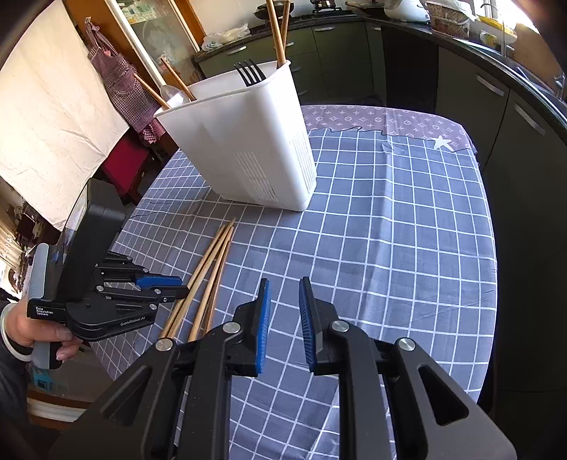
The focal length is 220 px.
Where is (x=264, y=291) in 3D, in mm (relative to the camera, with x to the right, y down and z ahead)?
(-8, 30, 108)

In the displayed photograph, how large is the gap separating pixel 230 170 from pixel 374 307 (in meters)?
0.200

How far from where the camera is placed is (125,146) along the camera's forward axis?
1.041 metres

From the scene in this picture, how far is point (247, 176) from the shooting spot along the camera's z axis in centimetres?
22.3

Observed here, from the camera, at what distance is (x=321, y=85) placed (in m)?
1.429

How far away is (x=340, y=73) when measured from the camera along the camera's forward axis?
1.320 m

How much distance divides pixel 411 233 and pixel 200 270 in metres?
0.244

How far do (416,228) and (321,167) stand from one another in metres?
0.148

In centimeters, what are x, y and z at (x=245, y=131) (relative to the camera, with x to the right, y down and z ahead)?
(-3.0, -8.2, 16.2)

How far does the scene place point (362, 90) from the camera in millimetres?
1444

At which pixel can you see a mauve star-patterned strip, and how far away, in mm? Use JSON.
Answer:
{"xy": [390, 122], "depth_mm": 293}

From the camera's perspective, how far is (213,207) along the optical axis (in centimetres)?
30.3

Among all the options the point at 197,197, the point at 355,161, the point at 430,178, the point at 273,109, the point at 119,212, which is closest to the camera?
the point at 119,212

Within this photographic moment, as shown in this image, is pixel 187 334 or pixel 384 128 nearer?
pixel 187 334

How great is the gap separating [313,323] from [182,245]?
254 millimetres

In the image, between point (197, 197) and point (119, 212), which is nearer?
point (119, 212)

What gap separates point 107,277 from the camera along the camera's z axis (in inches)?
6.54

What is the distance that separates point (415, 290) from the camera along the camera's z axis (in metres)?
0.171
